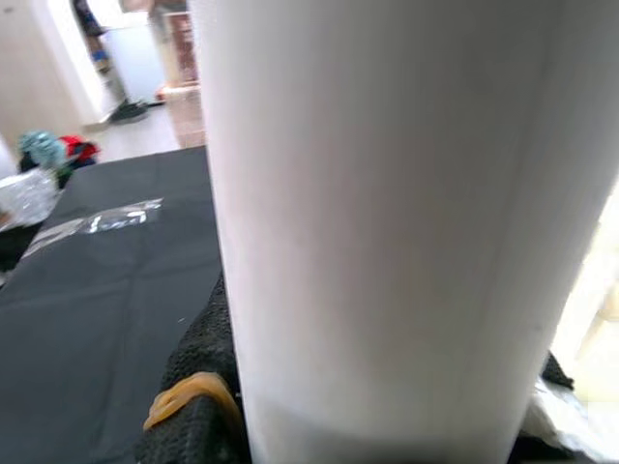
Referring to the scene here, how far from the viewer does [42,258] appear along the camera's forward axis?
1.368 ft

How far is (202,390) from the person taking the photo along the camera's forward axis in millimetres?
64

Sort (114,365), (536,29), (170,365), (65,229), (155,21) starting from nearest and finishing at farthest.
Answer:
(536,29)
(170,365)
(114,365)
(65,229)
(155,21)

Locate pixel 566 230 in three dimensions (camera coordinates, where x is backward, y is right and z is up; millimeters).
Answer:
(-48, 32, 0)

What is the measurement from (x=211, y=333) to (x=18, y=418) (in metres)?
0.28

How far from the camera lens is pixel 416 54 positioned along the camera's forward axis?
0.04m

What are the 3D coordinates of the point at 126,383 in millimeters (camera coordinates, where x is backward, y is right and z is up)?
(-277, -131, -110)

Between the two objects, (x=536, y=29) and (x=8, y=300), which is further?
(x=8, y=300)

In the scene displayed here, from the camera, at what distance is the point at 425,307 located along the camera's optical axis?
0.163ft

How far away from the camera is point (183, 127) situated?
1145 mm

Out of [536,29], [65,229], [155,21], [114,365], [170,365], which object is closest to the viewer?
[536,29]

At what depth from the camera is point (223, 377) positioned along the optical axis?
0.07 meters

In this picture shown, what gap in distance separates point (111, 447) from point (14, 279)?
0.806ft

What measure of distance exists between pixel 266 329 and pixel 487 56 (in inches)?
1.74

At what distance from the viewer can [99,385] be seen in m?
0.28

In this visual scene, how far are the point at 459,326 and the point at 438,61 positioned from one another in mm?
33

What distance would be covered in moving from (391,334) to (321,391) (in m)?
0.01

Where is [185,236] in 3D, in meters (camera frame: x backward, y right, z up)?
(-0.424, -0.137, -0.009)

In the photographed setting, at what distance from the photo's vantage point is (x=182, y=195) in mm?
506

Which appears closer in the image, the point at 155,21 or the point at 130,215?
the point at 130,215

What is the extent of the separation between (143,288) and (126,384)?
0.338 ft

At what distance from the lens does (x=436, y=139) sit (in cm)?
4.1

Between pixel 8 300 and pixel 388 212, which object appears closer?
pixel 388 212
